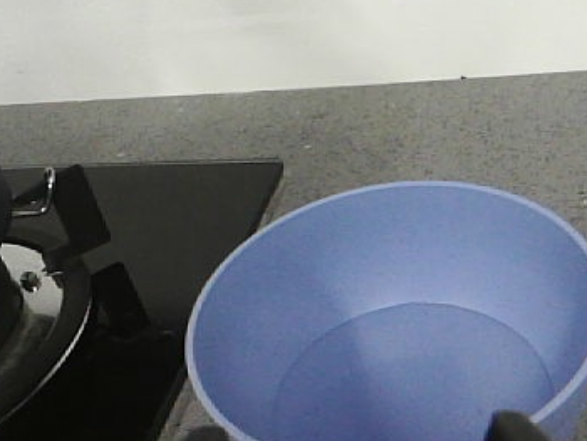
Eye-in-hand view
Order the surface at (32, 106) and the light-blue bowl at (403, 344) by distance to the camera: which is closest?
The light-blue bowl at (403, 344)
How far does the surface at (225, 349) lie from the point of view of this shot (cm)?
Approximately 31.5 cm
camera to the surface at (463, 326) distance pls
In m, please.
Approximately 0.353 m
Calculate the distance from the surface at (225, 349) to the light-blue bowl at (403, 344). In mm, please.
Approximately 83 mm
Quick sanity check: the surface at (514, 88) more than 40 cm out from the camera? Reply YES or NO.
YES
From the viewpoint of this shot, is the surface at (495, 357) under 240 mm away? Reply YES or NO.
NO
